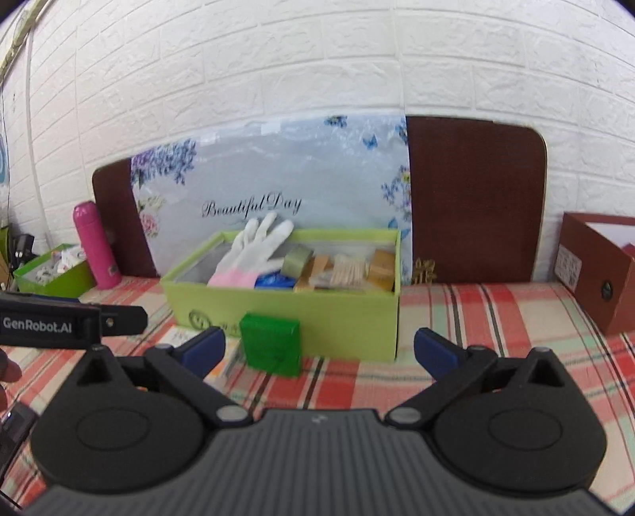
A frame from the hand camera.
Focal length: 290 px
Which of the two, pixel column 138, row 88 or pixel column 422, row 26, is further from the camera?
Pixel column 138, row 88.
What distance separates pixel column 451, row 256 from the camera? Report lengths in cm.
40.0 centimetres.
How distant is pixel column 126, row 107 from pixel column 422, row 26? Report lengths in cm.
53.8 centimetres.
What is the depth value of pixel column 304, row 178? Report lengths in cm.
40.1 centimetres.
Depth estimate for pixel column 106, row 193, please. Report lengths in cm.
50.3 centimetres.
How much extra depth does pixel column 126, row 107 have over pixel column 478, row 432? Report lengths in cm.
38.6 centimetres.
How much is the distance from pixel column 138, row 88 to pixel column 304, row 178? Report lengths in cm.
37.8 centimetres.
